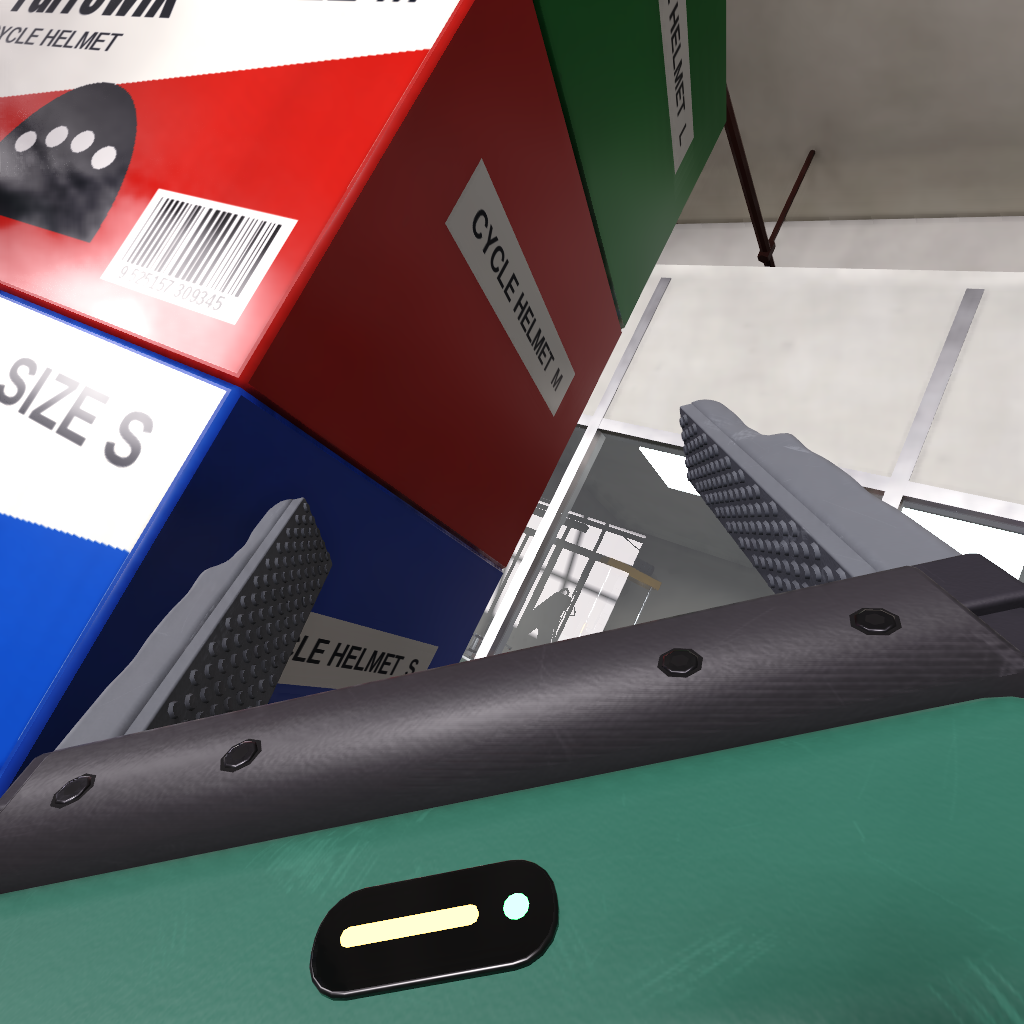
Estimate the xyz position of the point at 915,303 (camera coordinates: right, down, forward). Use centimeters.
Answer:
(112.5, -58.1, 174.4)

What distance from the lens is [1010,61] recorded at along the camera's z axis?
234.8cm

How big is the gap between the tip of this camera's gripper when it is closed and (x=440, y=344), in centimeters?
9.6

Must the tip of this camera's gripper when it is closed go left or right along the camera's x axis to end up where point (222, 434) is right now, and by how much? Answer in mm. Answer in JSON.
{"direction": "left", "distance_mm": 80}

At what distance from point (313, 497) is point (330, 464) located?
0.013 m

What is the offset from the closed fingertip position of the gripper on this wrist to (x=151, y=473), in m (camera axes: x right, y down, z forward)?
(-0.099, -0.004, -0.006)

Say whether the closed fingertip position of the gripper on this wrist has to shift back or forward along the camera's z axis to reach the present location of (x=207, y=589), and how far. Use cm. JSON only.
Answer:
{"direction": "back", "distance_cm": 4.5}

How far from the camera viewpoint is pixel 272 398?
192mm

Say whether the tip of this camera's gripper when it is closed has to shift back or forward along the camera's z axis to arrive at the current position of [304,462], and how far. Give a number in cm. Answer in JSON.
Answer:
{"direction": "forward", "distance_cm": 2.8}

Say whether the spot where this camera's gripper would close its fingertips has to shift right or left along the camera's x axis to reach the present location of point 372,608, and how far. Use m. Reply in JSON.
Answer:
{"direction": "left", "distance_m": 0.058}

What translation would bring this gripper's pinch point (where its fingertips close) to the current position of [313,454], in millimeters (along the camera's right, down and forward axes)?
(-64, -13, 30)

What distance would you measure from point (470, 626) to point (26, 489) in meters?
0.237

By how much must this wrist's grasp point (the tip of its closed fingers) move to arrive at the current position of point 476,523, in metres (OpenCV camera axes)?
(-0.015, 0.013, 0.153)

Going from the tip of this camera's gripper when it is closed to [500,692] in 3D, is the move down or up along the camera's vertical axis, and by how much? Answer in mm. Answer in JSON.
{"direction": "down", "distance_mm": 27}

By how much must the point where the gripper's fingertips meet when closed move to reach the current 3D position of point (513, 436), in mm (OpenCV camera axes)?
(5, -34, 154)

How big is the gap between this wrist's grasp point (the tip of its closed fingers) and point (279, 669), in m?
0.077

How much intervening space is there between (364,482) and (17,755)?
13.2cm

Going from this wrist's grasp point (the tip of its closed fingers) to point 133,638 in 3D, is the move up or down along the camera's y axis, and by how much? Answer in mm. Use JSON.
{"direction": "down", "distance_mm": 43}

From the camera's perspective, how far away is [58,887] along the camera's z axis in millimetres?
60

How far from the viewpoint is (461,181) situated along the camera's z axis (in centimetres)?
23.0
